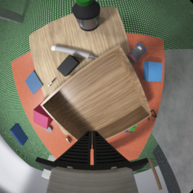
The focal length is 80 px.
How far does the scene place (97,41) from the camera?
0.680 ft

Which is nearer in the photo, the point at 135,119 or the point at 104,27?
the point at 104,27

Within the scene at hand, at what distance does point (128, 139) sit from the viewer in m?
0.360

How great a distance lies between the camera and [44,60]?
0.727 ft

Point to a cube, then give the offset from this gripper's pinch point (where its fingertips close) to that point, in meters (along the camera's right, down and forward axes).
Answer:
(41, 117), offset (-0.173, 0.019, 0.130)

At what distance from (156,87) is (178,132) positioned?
16.44 inches

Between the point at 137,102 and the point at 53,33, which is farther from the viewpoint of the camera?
the point at 137,102

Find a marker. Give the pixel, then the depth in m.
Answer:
(73, 51), 0.203 m

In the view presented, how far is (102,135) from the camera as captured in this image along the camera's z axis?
28.4 centimetres

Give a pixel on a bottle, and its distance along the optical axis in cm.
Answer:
(87, 14), 10.7 cm

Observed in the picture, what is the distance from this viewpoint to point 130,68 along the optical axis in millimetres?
175

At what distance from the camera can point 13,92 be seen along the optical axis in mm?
956

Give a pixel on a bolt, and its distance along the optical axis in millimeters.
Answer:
(51, 82), 245 millimeters

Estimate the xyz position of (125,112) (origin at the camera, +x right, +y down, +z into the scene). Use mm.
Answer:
(107, 58, 293)

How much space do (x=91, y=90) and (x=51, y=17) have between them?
1134 mm

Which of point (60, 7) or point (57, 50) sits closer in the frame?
point (57, 50)

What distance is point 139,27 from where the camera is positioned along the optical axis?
673mm

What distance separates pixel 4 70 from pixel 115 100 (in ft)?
5.991

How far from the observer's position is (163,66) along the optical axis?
0.229 meters

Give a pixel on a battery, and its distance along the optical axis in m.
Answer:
(136, 52), 0.190 m

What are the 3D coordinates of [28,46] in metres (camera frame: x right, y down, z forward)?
(-0.899, -0.663, 0.719)

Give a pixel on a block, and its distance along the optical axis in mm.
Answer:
(68, 65), 197 mm

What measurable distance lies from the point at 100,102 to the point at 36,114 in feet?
0.721
